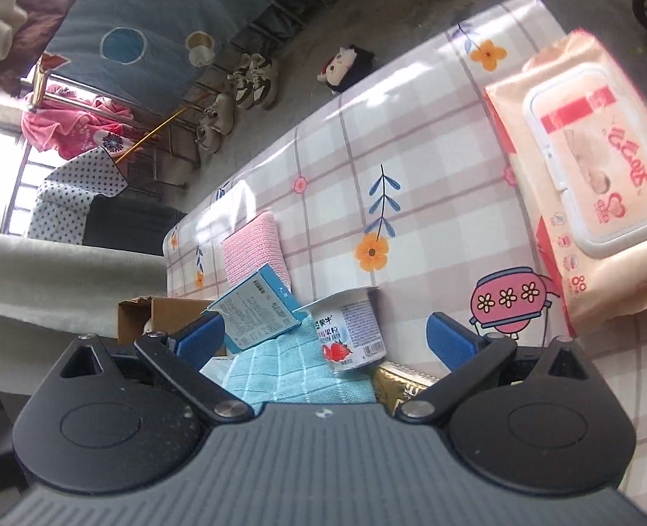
Depth reading at the glossy wipes pack?
Around 0.146 metres

Give an estimate of the distance between the point at x=333, y=311 and the point at x=396, y=351.
Around 0.073 metres

The point at x=458, y=370 is how far from the point at x=256, y=175?
Around 0.436 metres

